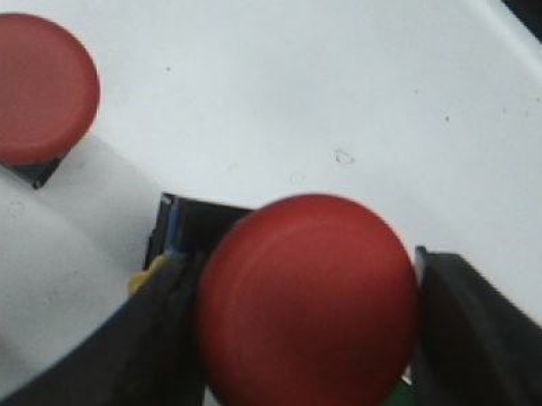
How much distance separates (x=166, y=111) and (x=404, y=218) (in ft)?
0.36

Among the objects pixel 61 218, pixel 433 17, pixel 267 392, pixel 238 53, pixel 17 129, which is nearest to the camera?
pixel 267 392

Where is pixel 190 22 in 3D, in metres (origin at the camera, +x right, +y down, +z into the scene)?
(-0.032, -0.070, 0.262)

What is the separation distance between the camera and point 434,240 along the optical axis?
11.63 inches

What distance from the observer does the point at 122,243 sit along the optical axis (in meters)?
0.25

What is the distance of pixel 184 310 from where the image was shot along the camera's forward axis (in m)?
0.11

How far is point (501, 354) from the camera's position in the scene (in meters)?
0.09

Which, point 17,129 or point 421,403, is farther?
point 17,129

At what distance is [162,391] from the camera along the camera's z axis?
9.3 centimetres

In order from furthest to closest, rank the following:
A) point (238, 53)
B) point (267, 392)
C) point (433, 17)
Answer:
point (433, 17) > point (238, 53) > point (267, 392)

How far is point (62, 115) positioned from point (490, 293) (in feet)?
0.38

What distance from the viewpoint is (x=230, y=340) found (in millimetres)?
107

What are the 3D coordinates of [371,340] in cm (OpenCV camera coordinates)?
(1.6, 2.2, 11.1)

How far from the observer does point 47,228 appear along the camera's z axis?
0.792 feet

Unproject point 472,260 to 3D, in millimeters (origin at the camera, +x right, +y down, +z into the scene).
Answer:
(90, 26, 302)

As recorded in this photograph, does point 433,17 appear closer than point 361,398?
No

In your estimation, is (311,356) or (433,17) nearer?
(311,356)

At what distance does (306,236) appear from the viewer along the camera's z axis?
4.35 inches

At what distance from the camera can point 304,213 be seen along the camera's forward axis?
11.3 cm

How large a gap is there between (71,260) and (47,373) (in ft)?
0.55

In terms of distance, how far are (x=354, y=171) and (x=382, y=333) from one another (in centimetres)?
17.6

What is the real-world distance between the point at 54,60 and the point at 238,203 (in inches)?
4.30
